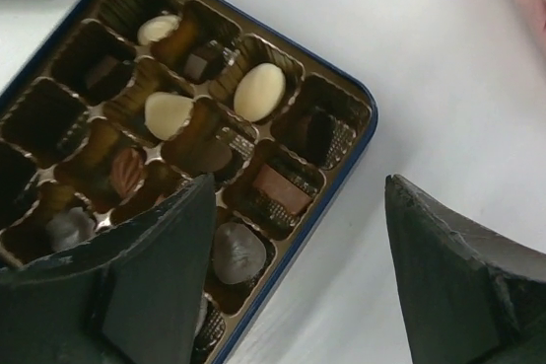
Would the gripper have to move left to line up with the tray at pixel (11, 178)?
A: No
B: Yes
B
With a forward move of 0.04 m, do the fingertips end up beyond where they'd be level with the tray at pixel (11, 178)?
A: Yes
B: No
B
